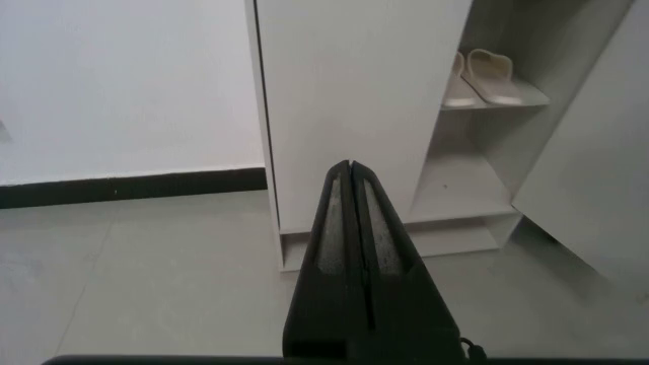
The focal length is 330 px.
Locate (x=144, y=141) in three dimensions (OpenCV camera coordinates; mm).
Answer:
(-427, -105, 787)

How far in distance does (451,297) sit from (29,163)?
1.019 m

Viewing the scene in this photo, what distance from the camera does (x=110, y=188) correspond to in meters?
0.852

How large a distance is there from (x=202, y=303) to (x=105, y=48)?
0.541 m

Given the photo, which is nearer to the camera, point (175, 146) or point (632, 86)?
point (632, 86)

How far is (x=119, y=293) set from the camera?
70.4 cm

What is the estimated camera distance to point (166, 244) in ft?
2.596

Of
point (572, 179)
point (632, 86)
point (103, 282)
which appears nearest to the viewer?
point (632, 86)

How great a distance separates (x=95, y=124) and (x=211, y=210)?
321 millimetres

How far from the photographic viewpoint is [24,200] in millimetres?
844

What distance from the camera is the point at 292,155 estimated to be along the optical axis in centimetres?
50.3

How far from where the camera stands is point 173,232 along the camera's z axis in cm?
81.6

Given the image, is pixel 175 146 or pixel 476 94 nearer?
pixel 476 94

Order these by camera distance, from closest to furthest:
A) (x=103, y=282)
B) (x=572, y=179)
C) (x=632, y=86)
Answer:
(x=632, y=86) < (x=572, y=179) < (x=103, y=282)

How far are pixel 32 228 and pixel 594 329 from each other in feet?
4.263

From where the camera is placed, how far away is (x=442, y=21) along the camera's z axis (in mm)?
407

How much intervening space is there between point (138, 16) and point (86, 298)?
577 millimetres

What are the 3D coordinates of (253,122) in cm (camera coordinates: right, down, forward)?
(-16.9, -14.9, 78.7)

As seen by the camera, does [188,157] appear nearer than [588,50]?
No

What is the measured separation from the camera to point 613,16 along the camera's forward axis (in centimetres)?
49.3

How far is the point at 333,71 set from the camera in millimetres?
425

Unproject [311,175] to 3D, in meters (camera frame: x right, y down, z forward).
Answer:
(-0.021, -0.016, 0.537)

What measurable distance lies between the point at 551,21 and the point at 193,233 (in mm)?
867
